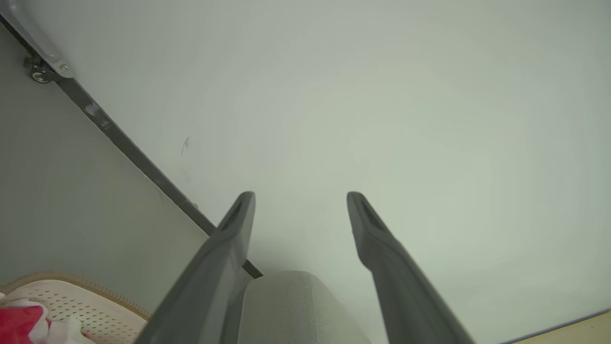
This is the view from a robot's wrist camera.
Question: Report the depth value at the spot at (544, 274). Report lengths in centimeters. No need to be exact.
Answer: about 113 cm

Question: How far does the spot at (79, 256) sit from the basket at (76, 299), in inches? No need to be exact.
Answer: about 7 in

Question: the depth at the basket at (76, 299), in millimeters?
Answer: about 337 mm

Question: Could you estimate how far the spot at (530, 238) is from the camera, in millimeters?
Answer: about 971 mm

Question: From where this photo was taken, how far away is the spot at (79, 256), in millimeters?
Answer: about 465 mm

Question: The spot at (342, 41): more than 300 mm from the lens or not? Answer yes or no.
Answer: yes

